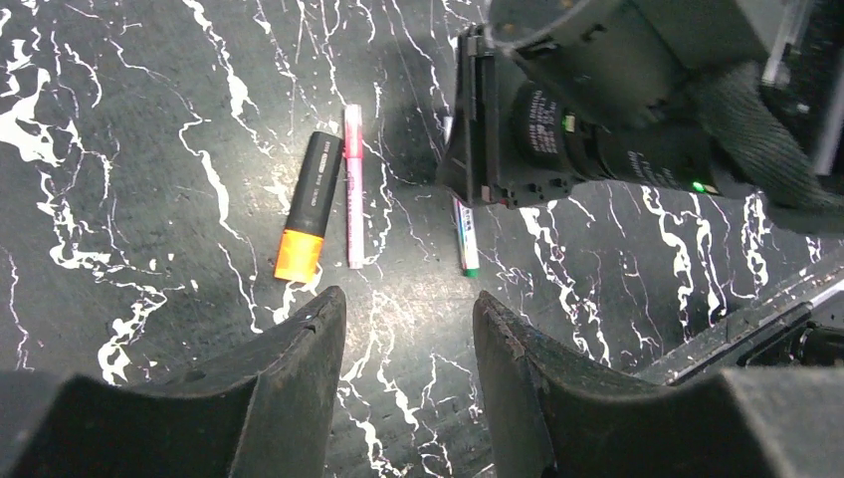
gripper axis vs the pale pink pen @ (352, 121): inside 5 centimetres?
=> no
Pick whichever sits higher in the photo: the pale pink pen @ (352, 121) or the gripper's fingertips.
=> The pale pink pen @ (352, 121) is higher in the photo.
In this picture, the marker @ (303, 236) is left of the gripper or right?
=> To bring the tool in line with the marker @ (303, 236), nudge it left.
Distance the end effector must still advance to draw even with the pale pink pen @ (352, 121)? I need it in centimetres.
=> Counting only the direction the gripper points, the pale pink pen @ (352, 121) is ahead of the jaw tips by 19 centimetres.
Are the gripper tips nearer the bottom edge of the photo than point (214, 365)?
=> No.
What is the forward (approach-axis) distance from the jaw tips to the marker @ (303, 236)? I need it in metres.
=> To be level with the marker @ (303, 236), the gripper must still advance 0.11 metres.
